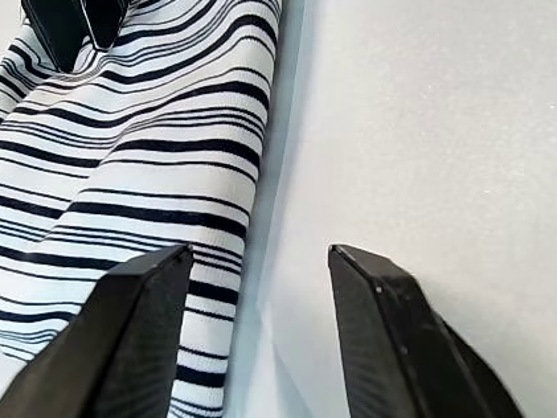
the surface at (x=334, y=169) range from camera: 13 cm
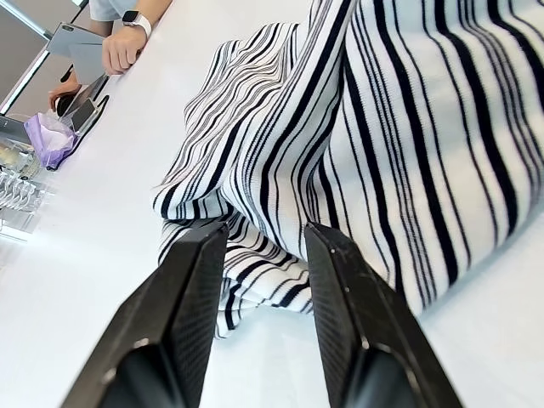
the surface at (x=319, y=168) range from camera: 13 cm
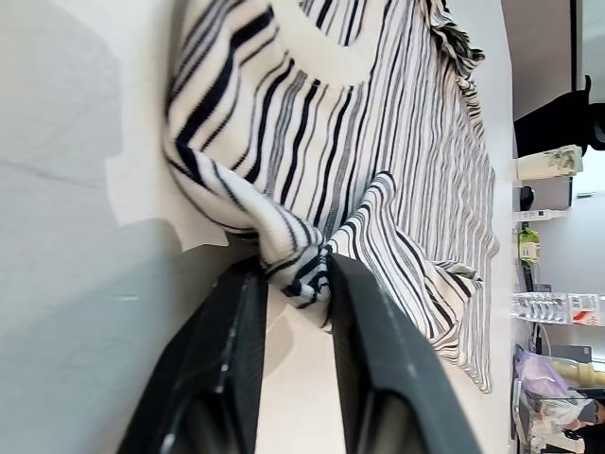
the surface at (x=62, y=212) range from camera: 6 cm
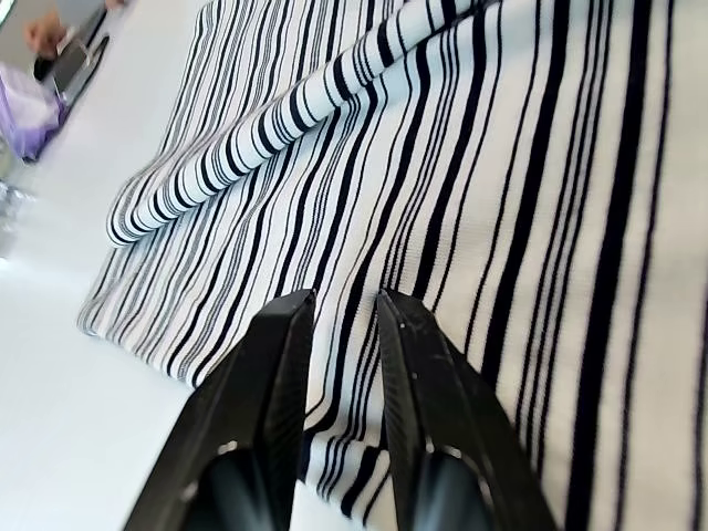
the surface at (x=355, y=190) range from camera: 13 cm
